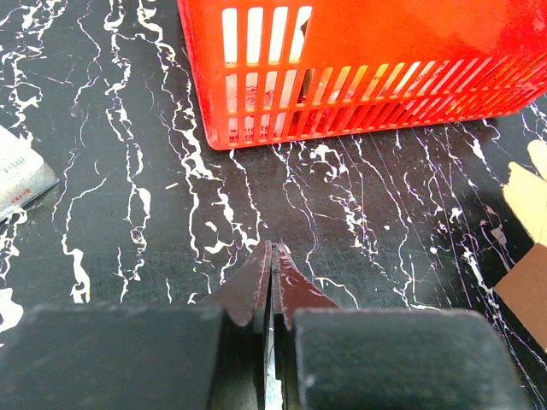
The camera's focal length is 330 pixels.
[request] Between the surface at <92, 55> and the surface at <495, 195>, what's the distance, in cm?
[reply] 46.7 cm
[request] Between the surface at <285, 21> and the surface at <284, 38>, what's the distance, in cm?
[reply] 1.2 cm
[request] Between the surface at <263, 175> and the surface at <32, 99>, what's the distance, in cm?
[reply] 24.1 cm
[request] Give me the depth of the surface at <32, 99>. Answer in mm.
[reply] 325 mm
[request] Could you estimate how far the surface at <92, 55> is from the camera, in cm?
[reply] 36.3 cm
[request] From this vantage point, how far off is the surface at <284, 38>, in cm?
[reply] 21.1 cm
